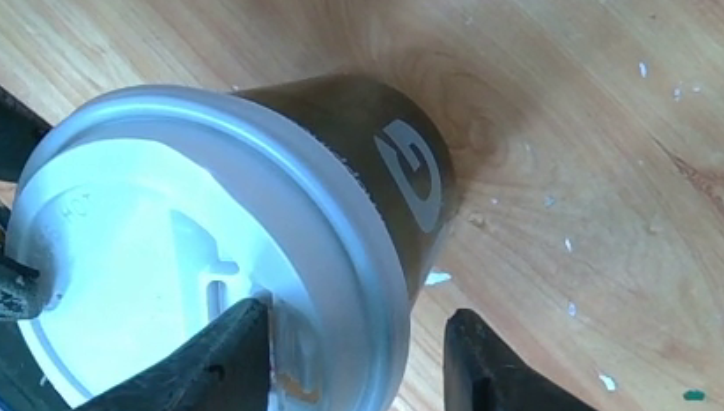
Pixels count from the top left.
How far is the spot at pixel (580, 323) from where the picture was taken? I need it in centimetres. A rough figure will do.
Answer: It's about 23 centimetres away.
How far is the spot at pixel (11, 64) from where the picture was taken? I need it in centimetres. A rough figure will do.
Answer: It's about 28 centimetres away.
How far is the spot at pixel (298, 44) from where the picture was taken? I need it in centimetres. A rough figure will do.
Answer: It's about 23 centimetres away.
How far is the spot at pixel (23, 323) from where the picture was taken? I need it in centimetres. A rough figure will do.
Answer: It's about 16 centimetres away.
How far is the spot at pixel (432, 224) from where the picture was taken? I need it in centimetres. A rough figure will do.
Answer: It's about 20 centimetres away.
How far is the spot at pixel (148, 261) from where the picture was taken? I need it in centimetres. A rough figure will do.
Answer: It's about 15 centimetres away.
